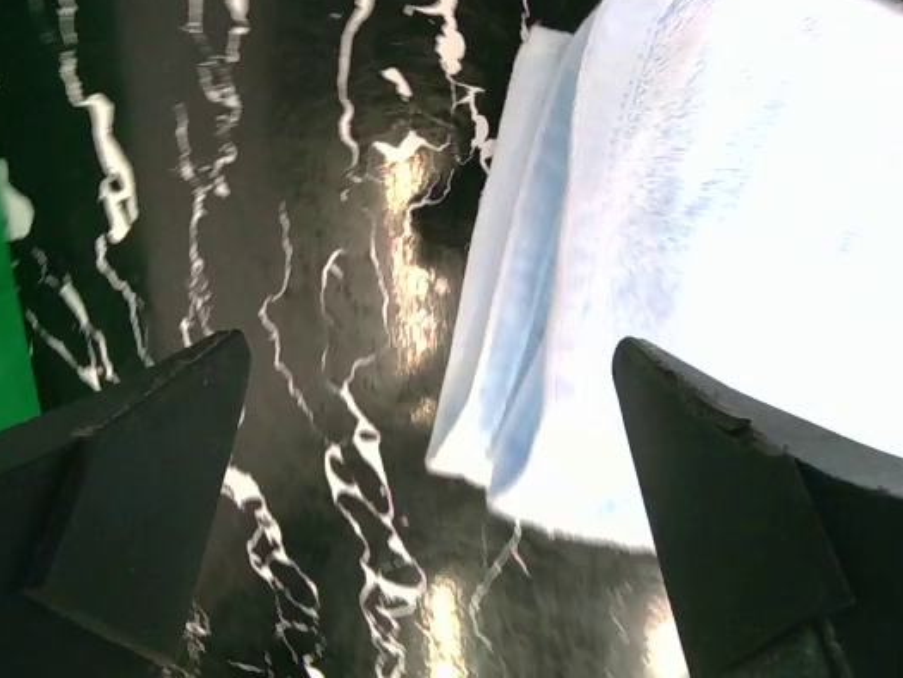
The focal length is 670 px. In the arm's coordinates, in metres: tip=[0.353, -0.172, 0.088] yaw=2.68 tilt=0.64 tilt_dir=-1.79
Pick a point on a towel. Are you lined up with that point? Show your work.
Towel: at (740, 169)
Going straight down, the gripper lands at: (474, 272)
Error right in the picture: about 0.075 m
Error up in the picture: about 0.038 m
Picture right, in the arm's axes = (cos(yaw), sin(yaw)) = (cos(2.68), sin(2.68)) = (-0.895, 0.445)
Picture up, in the arm's axes = (-sin(yaw), cos(yaw)) = (-0.445, -0.895)
Move = error right * picture right + error up * picture up = 0.075 * (-0.895, 0.445) + 0.038 * (-0.445, -0.895) = (-0.084, -0.001) m
New position = tip + move = (0.353, -0.172) + (-0.084, -0.001) = (0.269, -0.173) m
Distance to move = sqrt((-0.084)^2 + (-0.001)^2) = 0.084 m
Lined up (within 0.02 m)? 0.084 >= 0.02, so no
